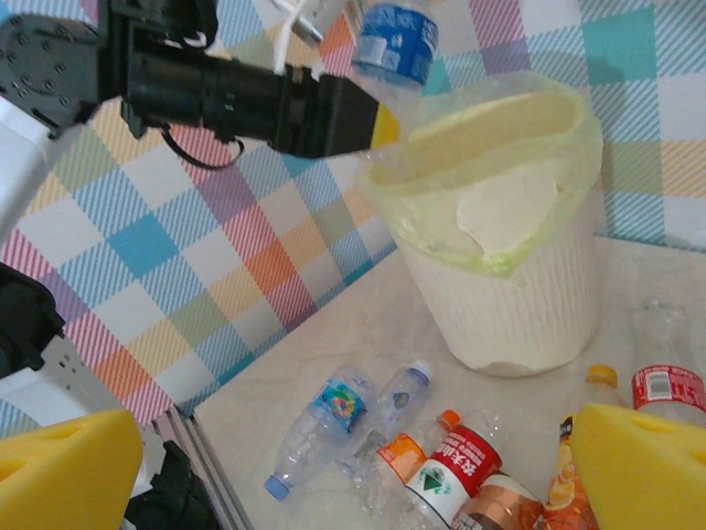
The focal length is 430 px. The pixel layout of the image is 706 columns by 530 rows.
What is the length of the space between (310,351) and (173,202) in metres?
0.36

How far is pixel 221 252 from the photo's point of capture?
83.2 cm

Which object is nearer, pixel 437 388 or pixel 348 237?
pixel 437 388

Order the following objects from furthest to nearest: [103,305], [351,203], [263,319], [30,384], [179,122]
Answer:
[351,203]
[263,319]
[103,305]
[30,384]
[179,122]

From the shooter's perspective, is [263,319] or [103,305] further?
[263,319]

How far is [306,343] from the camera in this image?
83.8 cm

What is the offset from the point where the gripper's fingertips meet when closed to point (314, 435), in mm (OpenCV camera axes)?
(-45, 189, 481)

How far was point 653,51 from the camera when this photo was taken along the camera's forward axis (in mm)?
545

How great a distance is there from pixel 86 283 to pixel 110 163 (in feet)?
0.66

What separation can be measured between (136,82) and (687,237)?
74.7cm

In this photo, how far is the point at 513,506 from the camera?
1.297 ft

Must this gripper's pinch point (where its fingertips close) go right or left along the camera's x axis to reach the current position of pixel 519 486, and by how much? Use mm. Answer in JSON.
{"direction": "right", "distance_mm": 160}

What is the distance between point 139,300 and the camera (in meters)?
0.77

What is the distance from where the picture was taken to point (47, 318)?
16.78 inches

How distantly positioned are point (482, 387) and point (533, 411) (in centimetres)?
7.5

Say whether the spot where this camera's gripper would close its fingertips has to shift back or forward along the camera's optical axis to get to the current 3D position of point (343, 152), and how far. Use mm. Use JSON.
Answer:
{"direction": "forward", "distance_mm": 233}

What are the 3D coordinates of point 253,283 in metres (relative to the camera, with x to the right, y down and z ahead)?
(-0.192, 0.034, 0.883)

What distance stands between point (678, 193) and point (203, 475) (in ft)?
2.68

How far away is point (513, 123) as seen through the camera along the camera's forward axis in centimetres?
57.6

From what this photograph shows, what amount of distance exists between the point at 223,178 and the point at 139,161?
14.4 centimetres

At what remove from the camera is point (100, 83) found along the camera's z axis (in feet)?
0.96

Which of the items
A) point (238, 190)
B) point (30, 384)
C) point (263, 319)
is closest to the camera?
point (30, 384)

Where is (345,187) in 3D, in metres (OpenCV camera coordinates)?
(-0.004, -0.175, 0.959)

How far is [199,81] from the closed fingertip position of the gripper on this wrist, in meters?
0.29

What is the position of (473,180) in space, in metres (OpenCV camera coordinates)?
(0.119, -0.081, 0.410)

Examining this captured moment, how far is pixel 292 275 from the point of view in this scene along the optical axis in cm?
93.1

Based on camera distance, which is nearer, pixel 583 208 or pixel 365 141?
pixel 365 141
